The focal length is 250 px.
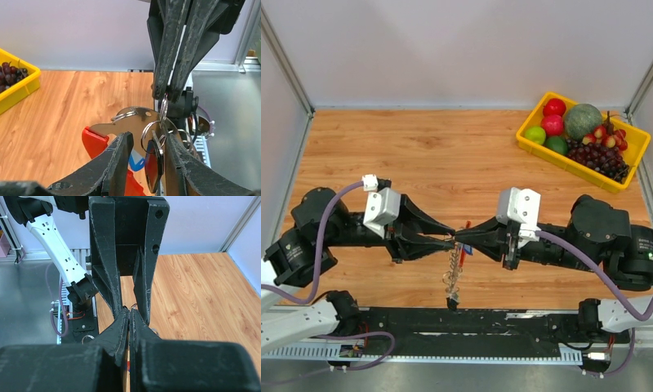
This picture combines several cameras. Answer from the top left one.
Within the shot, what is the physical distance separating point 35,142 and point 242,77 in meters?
0.655

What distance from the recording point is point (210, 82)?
30.95 inches

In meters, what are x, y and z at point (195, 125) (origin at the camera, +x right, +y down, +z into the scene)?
(0.164, 0.069, 0.605)

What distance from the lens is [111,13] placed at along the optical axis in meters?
0.767

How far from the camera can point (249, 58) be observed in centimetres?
87.0

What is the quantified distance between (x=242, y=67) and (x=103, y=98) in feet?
1.611

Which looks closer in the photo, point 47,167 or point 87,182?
point 87,182

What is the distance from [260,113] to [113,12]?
1.742 ft

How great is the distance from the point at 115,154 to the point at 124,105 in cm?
61.1

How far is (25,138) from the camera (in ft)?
2.102

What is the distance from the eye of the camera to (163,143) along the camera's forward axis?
14.5 centimetres

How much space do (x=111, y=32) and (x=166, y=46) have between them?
717mm

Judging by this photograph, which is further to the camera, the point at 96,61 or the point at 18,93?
the point at 96,61

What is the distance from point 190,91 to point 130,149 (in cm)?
41.1

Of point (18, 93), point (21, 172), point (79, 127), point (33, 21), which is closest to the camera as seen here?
point (21, 172)

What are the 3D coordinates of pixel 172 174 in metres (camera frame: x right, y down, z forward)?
(0.017, 0.032, 0.100)

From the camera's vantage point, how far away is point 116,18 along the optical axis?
0.778 metres

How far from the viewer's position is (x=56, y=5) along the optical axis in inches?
30.02

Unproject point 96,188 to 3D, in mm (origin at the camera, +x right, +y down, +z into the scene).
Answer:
(-10, 26, 71)

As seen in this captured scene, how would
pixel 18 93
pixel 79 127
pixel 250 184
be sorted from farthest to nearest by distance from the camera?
pixel 18 93, pixel 79 127, pixel 250 184

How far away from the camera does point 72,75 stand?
2.697 feet

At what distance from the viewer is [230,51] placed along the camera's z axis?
0.827 meters
